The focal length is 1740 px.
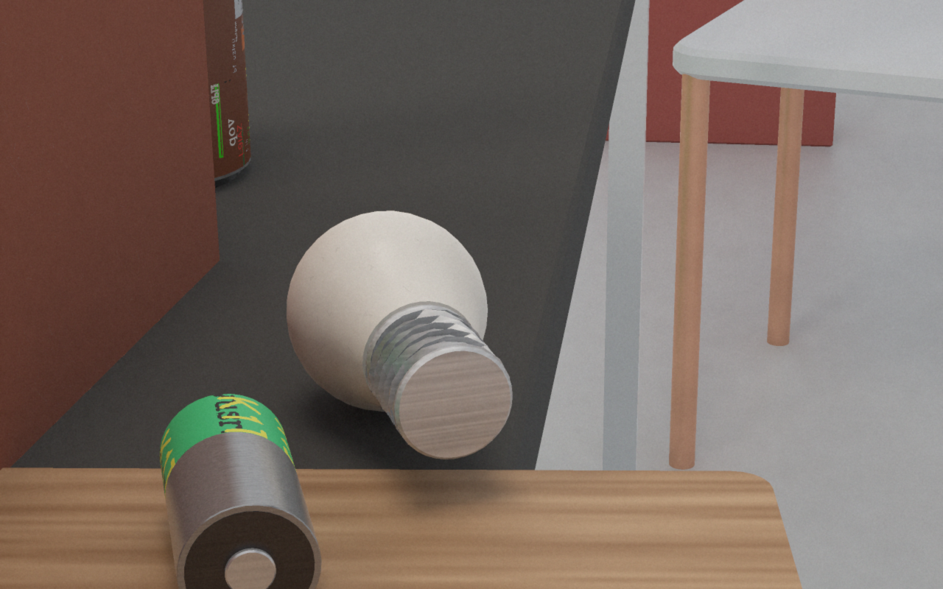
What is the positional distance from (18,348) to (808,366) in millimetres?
1825

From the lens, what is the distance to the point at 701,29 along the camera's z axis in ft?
5.895

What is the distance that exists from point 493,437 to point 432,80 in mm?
374

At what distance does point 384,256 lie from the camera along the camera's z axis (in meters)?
0.383

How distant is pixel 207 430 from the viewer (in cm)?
33.8

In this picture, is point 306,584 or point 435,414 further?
point 435,414

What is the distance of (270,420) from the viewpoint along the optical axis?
0.350 metres

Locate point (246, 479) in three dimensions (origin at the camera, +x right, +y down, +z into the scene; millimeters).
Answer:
(-41, 34, 317)

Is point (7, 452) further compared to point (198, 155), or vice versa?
point (198, 155)

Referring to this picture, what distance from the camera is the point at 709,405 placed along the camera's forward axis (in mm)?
2029

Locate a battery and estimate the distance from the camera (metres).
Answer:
(236, 499), 0.309 metres

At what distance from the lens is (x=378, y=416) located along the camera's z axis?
40.7 cm

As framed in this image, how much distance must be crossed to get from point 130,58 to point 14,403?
99 millimetres

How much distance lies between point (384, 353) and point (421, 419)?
0.019 m

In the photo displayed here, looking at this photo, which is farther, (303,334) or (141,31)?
(141,31)

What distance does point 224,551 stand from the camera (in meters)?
0.309

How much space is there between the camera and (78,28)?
0.404 m

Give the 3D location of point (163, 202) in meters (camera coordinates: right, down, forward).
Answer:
(-0.082, -0.024, 0.464)
